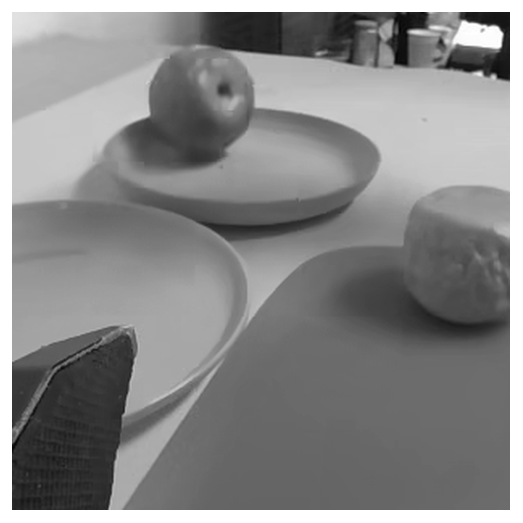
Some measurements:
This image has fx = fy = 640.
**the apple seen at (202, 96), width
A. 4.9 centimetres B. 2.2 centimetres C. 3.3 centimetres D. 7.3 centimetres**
D.

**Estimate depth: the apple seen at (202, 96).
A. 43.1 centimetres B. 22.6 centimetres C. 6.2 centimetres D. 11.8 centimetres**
A.

